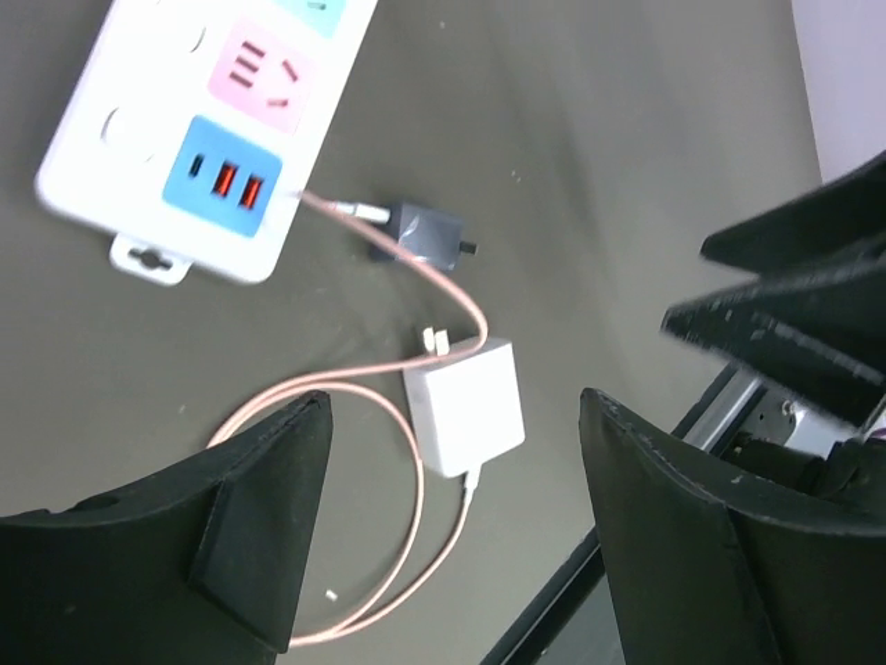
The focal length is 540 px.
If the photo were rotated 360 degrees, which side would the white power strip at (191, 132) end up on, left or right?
left
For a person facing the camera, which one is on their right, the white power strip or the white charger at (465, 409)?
the white power strip
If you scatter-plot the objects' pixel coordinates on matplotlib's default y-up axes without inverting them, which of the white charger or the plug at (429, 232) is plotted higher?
the white charger
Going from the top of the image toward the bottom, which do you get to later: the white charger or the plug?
the white charger
